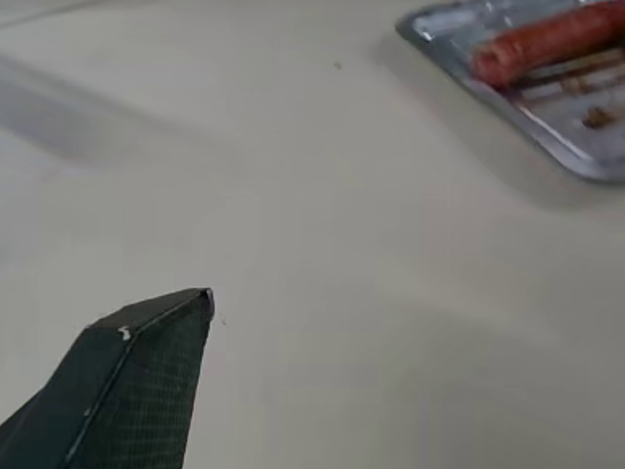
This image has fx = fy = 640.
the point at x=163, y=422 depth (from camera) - 3.2 inches
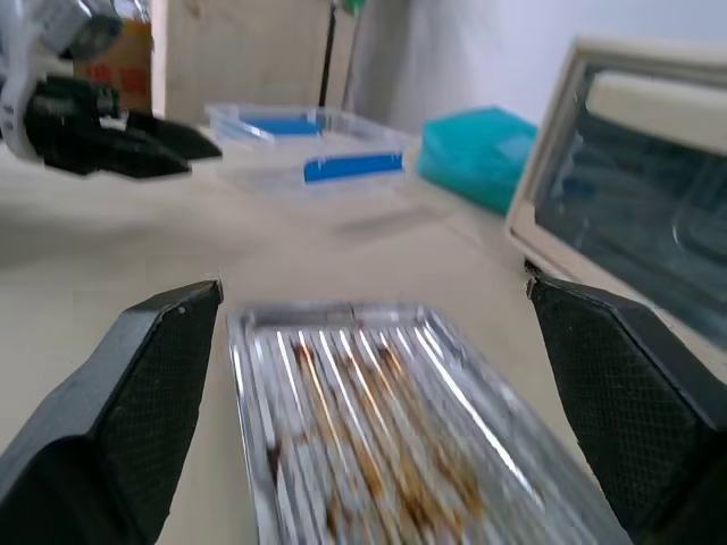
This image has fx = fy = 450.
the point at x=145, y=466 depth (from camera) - 2.5 inches
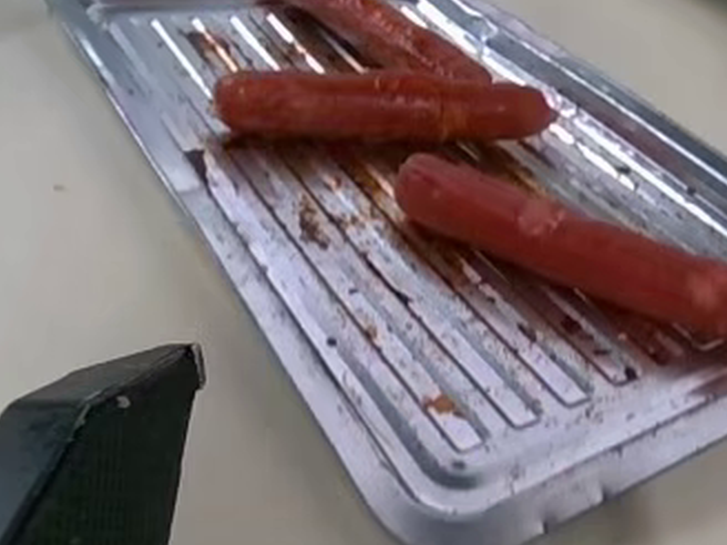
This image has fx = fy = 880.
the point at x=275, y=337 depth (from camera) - 6.7 inches
